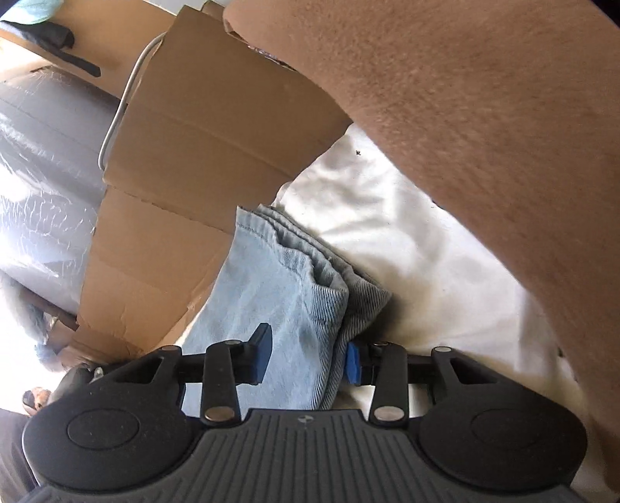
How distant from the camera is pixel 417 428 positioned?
5.2 centimetres

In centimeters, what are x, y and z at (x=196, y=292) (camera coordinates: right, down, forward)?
(-18.6, 4.9, 45.3)

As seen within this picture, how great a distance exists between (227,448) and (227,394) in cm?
2.1

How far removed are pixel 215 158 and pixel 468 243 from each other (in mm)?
254

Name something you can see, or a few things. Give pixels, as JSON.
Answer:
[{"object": "stacked leg hems", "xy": [298, 293]}, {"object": "big brown cushion", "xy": [484, 135]}]

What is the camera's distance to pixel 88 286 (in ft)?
1.467

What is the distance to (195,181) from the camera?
0.294 m

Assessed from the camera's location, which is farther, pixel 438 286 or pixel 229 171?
pixel 229 171

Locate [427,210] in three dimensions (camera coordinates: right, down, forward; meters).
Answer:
(0.062, -0.028, 0.139)

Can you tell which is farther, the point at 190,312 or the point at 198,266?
the point at 190,312

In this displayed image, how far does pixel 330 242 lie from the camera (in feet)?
0.620

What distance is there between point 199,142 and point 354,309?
0.766 ft

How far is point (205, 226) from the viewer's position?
0.348 metres

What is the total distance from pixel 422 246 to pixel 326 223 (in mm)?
79

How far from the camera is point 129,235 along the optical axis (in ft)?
1.149

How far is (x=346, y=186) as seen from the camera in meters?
0.201

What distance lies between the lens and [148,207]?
1.025ft

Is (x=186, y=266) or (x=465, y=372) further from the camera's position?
(x=186, y=266)
